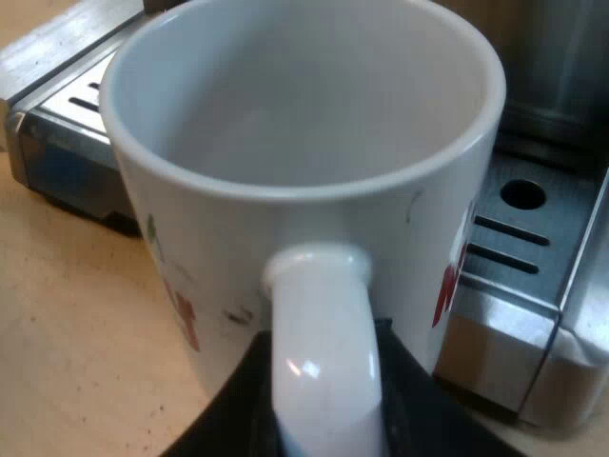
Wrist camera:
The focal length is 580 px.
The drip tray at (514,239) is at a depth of 23.4 centimeters.
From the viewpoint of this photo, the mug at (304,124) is 17.5 centimeters away.
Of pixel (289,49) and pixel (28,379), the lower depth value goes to pixel (289,49).
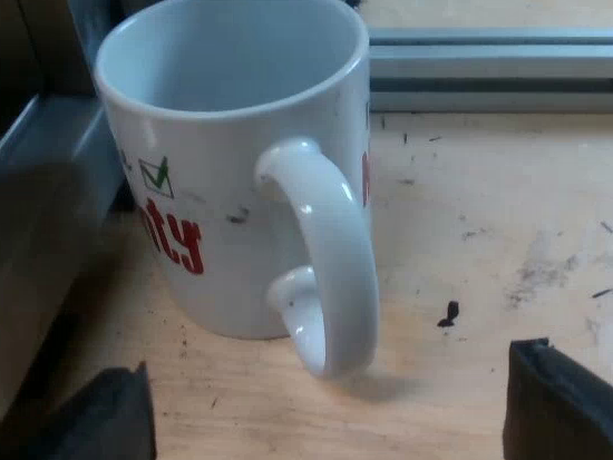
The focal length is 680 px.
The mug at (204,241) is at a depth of 20.9 centimeters.
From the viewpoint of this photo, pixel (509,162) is 30.5 centimeters away.
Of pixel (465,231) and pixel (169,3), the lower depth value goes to pixel (169,3).
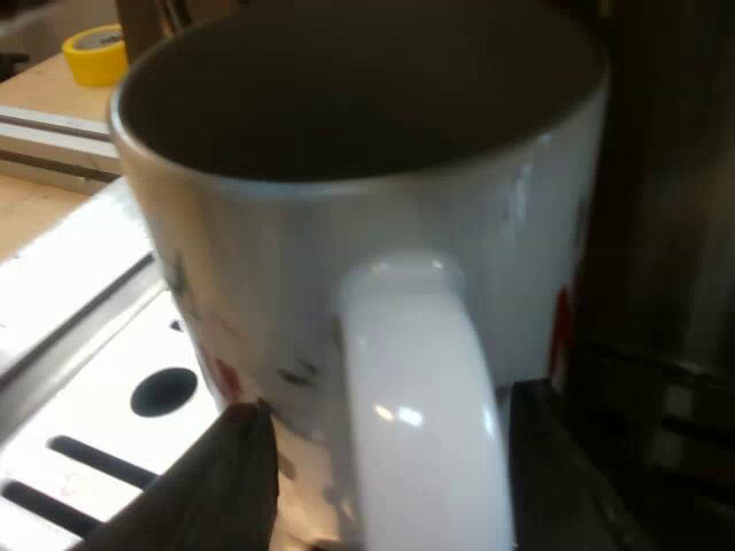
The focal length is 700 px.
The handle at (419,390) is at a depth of 7.9 centimeters.
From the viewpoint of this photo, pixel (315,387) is 11.7 centimeters away.
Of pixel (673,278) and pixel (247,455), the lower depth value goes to pixel (247,455).
